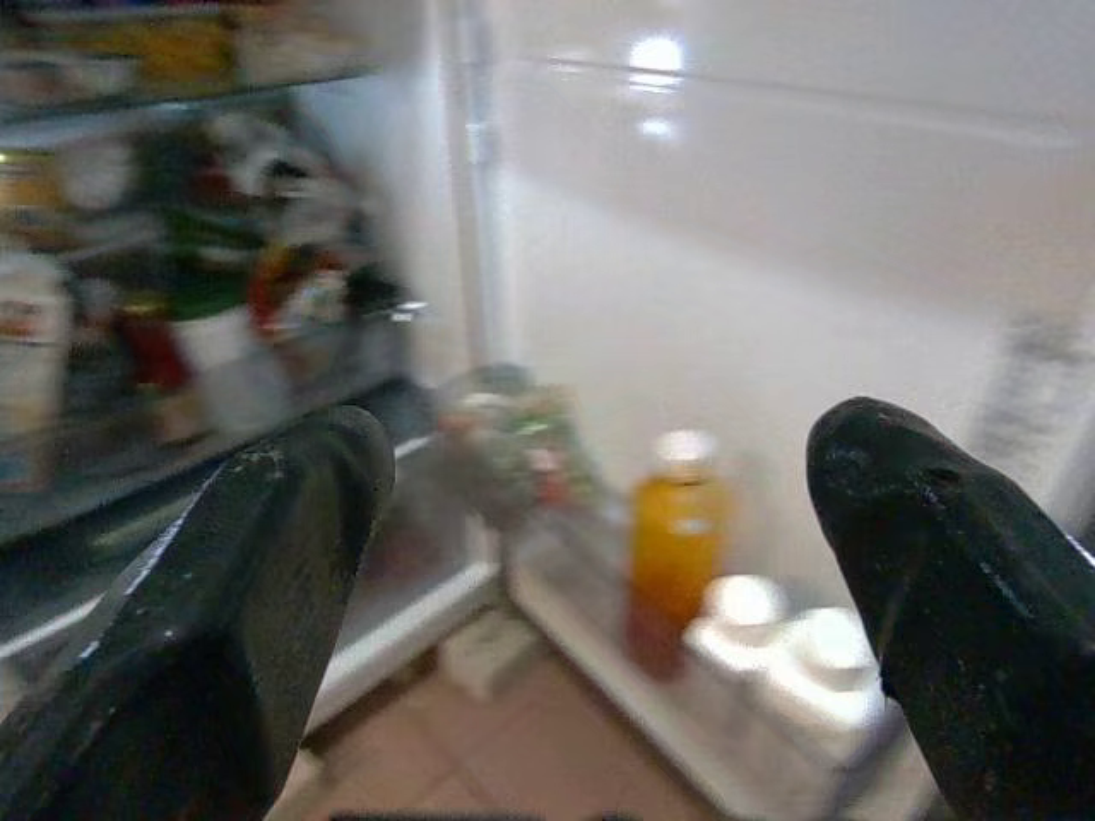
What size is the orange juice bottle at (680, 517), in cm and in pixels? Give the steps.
Physical span ≈ 14.5 cm
Edge pixels: (673, 673), (684, 431)
Span in pixels = √((684 - 673)² + (673 - 431)²) = 242 px
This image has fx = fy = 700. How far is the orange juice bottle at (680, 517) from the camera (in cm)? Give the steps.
Distance from the camera = focal length × physical span / span in pixels = 700 × 14.5 / 242 = 41.9 cm
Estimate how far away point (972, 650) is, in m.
0.065
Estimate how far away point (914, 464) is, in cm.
8.0
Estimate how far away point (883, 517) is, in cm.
8.1
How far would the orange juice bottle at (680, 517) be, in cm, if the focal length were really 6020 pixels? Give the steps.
Distance from the camera = focal length × physical span / span in pixels = 6020 × 14.5 / 242 = 360.7 cm
